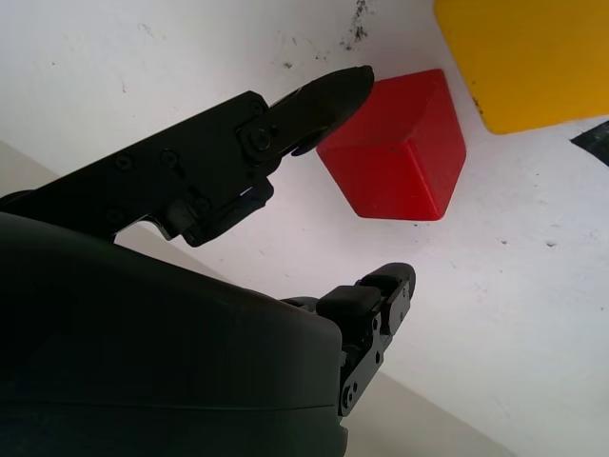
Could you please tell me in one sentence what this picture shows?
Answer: A black two-fingered gripper is positioned beside a red block on a white surface, with a yellow object partly in view at the top right.
the depth at the point at 186,169?
Answer: I'd say 0.08 m.
Between the point at 583,87 and the point at 438,148, which is at greater depth?
Answer: The more distant is the point at 438,148.
Does the point at 420,330 appear deeper in the image than the point at 481,427? Reply YES or NO.
Answer: NO
Estimate depth: the red block at 400,157.
Answer: I'd say 0.14 m.
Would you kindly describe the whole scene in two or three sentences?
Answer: A dark robotic gripper reaches in from the left, with its two fingers open near a red block. The block sits on a white surface marked with dark specks and smudges. A yellow object is cut off at the top right, and part of something black shows at the right edge.
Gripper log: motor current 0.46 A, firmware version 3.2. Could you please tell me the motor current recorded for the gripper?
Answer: 0.46 A
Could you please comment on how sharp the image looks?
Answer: Fairly clear, slightly soft.
